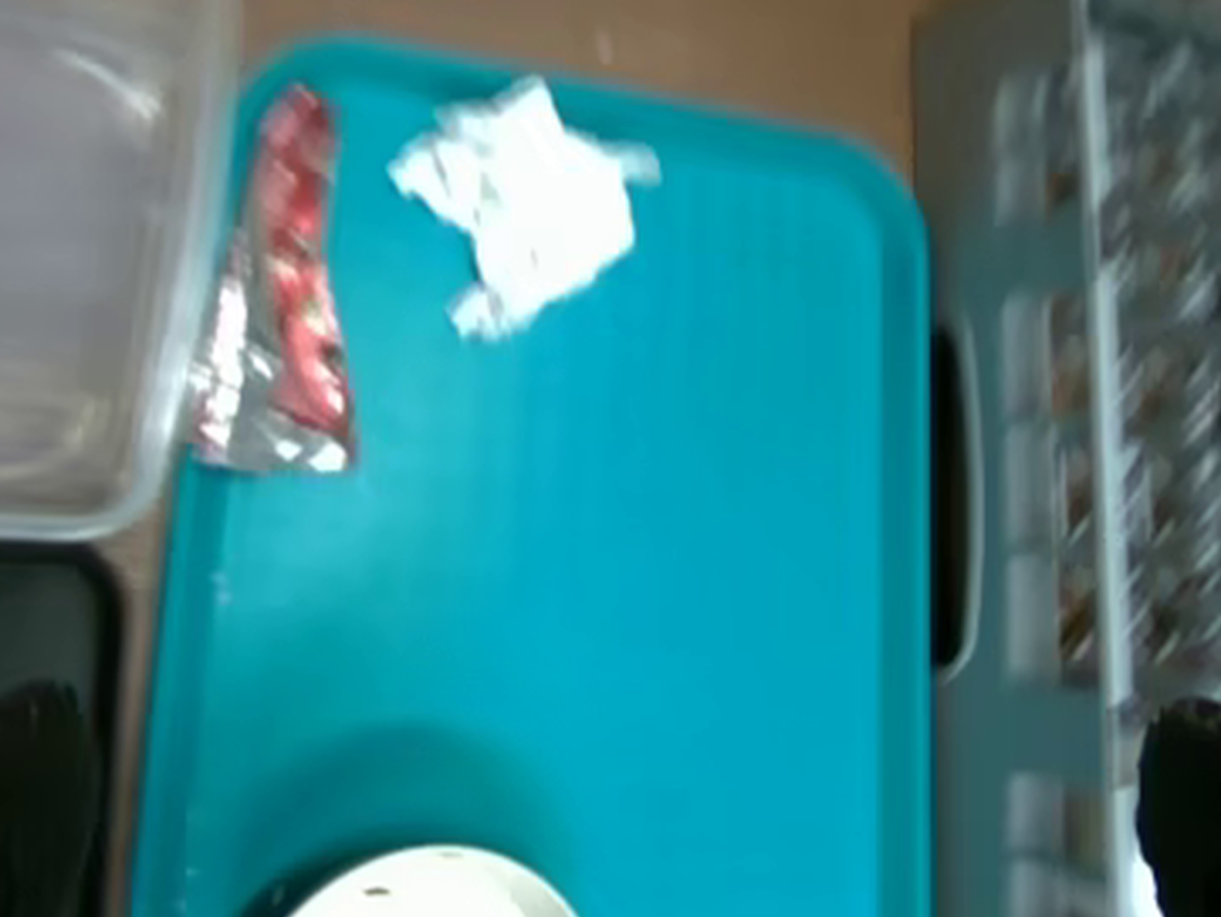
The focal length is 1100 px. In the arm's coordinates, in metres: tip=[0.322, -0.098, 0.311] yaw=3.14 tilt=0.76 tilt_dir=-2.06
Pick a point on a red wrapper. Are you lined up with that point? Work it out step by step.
Red wrapper: pixel (289, 299)
Spot straight below the gripper: (246, 608)
Offset right in the image ≈ 0.005 m
Offset up in the image ≈ 0.105 m
Image right, in the arm's axes = (cos(yaw), sin(yaw)) = (cos(3.14), sin(3.14)) = (-1.000, 0.002)
Image up, in the arm's axes = (-sin(yaw), cos(yaw)) = (-0.002, -1.000)
Move = offset right × image right + offset up × image up = 0.005 × (-1.000, 0.002) + 0.105 × (-0.002, -1.000) = (-0.005, -0.105) m
Goal = tip + move = (0.322, -0.098) + (-0.005, -0.105) = (0.317, -0.203) m
Length of the move = √((-0.005)² + (-0.105)²) = 0.105 m
Lined up (within 0.02 m)? 0.105 ≥ 0.02, so no
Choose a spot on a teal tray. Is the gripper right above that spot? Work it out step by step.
Teal tray: pixel (688, 590)
Spot straight below the gripper: (246, 608)
Offset right in the image ≈ 0.171 m
Offset up in the image ≈ 0.007 m
Image right, in the arm's axes = (cos(yaw), sin(yaw)) = (cos(3.14), sin(3.14)) = (-1.000, 0.002)
Image up, in the arm's axes = (-sin(yaw), cos(yaw)) = (-0.002, -1.000)
Move = offset right × image right + offset up × image up = 0.171 × (-1.000, 0.002) + 0.007 × (-0.002, -1.000) = (-0.171, -0.007) m
Goal = tip + move = (0.322, -0.098) + (-0.171, -0.007) = (0.151, -0.105) m
Length of the move = √((-0.171)² + (-0.007)²) = 0.171 m
Lined up (within 0.02 m)? 0.171 ≥ 0.02, so no
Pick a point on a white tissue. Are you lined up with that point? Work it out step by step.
White tissue: pixel (522, 218)
Spot straight below the gripper: (246, 608)
Offset right in the image ≈ 0.088 m
Offset up in the image ≈ 0.145 m
Image right, in the arm's axes = (cos(yaw), sin(yaw)) = (cos(3.14), sin(3.14)) = (-1.000, 0.002)
Image up, in the arm's axes = (-sin(yaw), cos(yaw)) = (-0.002, -1.000)
Move = offset right × image right + offset up × image up = 0.088 × (-1.000, 0.002) + 0.145 × (-0.002, -1.000) = (-0.088, -0.145) m
Goal = tip + move = (0.322, -0.098) + (-0.088, -0.145) = (0.234, -0.243) m
Length of the move = √((-0.088)² + (-0.145)²) = 0.170 m
Lined up (within 0.02 m)? 0.170 ≥ 0.02, so no
